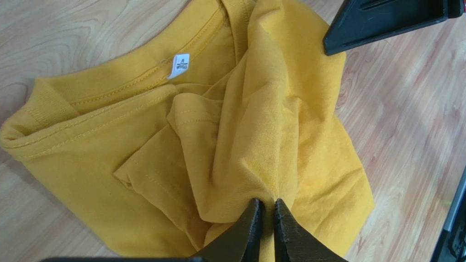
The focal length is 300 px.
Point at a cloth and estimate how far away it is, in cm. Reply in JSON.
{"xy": [153, 150], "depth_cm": 20.1}
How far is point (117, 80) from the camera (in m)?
0.19
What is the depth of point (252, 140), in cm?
16.5
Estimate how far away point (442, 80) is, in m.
0.51
